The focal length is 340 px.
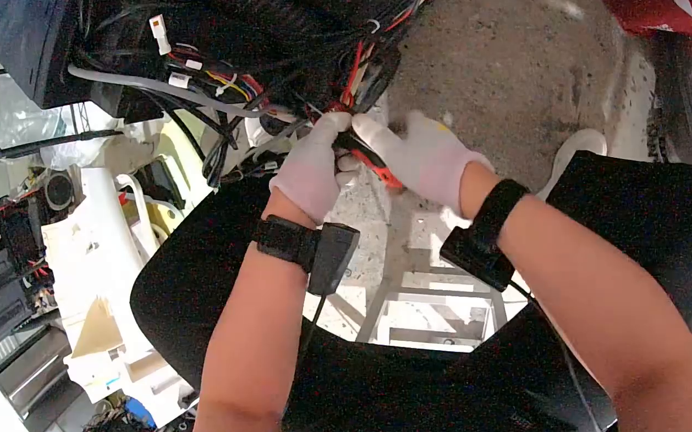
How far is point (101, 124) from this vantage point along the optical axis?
81.3 cm

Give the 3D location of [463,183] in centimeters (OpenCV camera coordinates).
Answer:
(8.9, -2.7, 25.1)

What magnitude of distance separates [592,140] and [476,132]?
0.248 m

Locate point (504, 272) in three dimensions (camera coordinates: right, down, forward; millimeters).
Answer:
(138, 46, 269)

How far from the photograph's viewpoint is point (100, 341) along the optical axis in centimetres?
87.0

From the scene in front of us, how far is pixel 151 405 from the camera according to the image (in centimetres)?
50.9

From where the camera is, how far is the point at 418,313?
801mm

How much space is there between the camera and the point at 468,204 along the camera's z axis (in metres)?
0.249

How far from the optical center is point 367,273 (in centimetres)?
81.1

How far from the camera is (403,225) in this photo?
74.5 centimetres

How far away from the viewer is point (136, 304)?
331 mm

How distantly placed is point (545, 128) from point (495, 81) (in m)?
0.137

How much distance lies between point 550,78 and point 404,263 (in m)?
0.531

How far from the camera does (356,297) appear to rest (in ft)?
2.735

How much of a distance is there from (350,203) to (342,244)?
1.480 ft

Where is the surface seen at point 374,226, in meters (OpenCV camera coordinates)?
(0.063, 0.024, 0.764)
